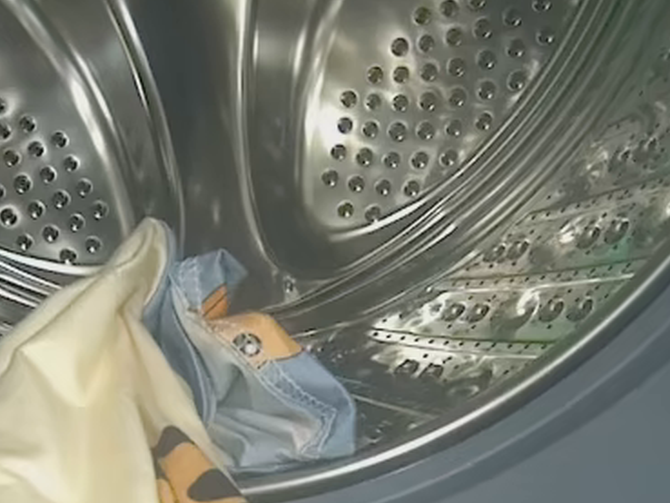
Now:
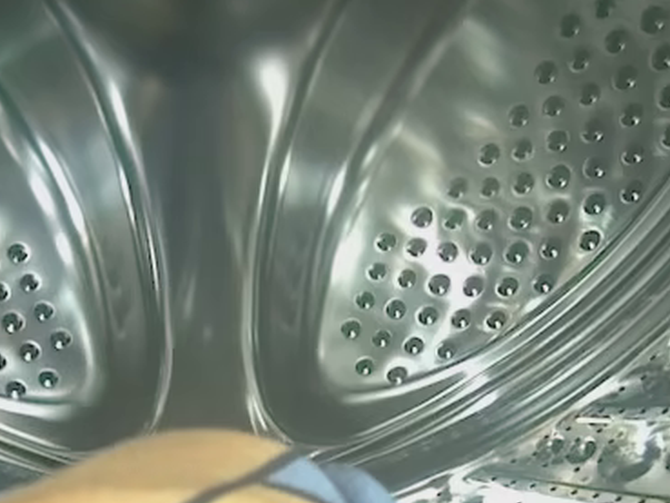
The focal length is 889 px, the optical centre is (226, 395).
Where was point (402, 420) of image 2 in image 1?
[383, 250]
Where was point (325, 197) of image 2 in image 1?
[291, 64]
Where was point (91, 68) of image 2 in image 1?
out of view
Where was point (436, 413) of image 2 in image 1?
[412, 240]
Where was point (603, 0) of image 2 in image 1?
out of view
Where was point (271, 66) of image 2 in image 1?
out of view
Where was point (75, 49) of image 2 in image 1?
out of view
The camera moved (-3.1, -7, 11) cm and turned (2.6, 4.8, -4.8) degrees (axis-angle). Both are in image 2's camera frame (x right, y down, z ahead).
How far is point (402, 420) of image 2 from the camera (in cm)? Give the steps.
In image 1: (383, 250)
Lens distortion: small
With the camera's turn undone = (383, 250) rotated by (-2.6, -4.8, 4.8) degrees = (316, 303)
Shift in y = 303 - 420 = -117 px
Pixels from centre = 303 - 395 = -92 px
Depth = (focal length · move down - pixels from centre · move ahead) / shift = (889 · (-7) - (-92) · 11) / (-117) = (-6223 - (-1012)) / (-117) = -5211 / (-117) = 44.5 cm
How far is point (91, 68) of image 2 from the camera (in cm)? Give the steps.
In image 1: out of view, so can't triangulate
Depth by eye ≈ 33.7 cm
